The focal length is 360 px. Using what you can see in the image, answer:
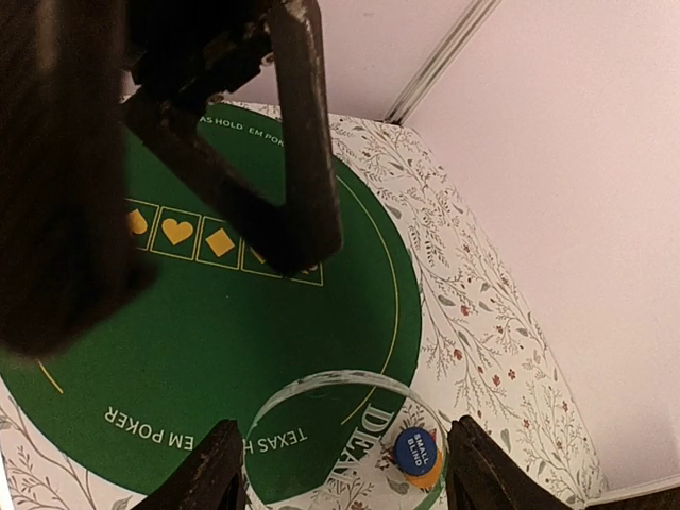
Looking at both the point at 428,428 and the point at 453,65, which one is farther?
the point at 453,65

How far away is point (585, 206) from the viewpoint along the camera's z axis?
1.540ft

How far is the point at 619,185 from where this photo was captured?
1.381 ft

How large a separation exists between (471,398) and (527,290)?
262mm

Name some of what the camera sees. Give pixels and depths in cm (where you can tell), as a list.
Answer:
- green poker mat (214, 352): 28.4 cm
- clear round disc (320, 396)
- orange disc (423, 479): 29.0 cm

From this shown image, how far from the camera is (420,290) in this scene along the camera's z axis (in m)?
0.451

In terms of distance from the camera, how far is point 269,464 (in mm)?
251

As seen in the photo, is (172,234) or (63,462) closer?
(63,462)

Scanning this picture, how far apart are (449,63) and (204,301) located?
625 mm

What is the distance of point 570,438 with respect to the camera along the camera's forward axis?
43.6 cm

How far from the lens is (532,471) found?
1.212 ft

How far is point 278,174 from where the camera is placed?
0.441m

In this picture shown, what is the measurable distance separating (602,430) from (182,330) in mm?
635

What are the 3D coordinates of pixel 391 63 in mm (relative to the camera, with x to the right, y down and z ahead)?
(94, -359, 619)

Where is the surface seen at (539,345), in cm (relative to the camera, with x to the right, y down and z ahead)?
(32.3, 15.2, 51.9)

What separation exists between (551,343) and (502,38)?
1.785 ft

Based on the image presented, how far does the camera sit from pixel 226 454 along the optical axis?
0.081 metres

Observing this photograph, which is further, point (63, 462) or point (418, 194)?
point (418, 194)
